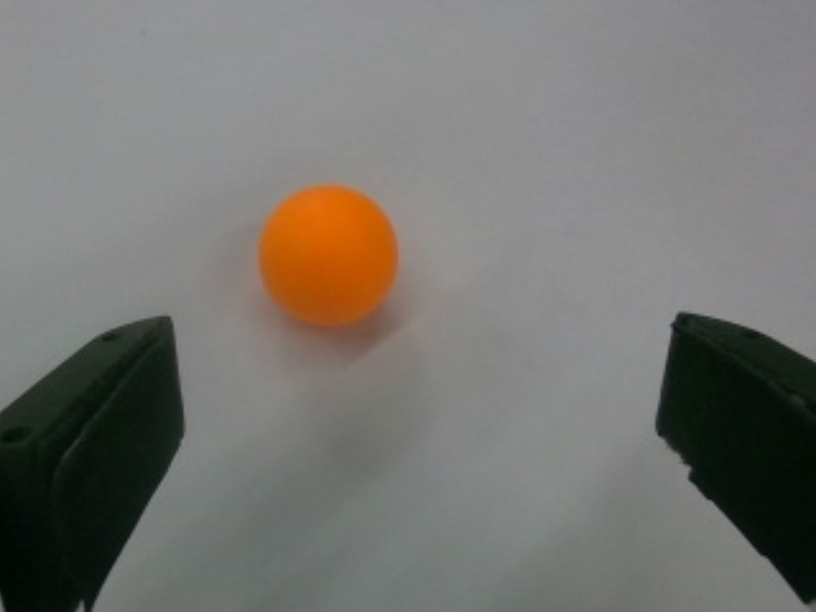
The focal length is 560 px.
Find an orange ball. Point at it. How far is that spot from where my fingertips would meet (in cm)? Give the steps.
Where the fingertips would meet: at (412, 342), depth ≈ 11.4 cm
Orange ball: at (330, 246), depth ≈ 14.6 cm
Ahead = object depth − fingertip depth = 14.6 − 11.4 = 3.2 cm
Right of the fingertips ≈ -1.9 cm
Down from the fingertips ≈ -2.3 cm
Distance = √(ahead² + right² + down²) = √(3.2² + (-1.9)² + (-2.3)²) = 4.4 cm
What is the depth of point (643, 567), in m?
0.145
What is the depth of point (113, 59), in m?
0.226
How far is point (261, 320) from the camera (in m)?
0.171
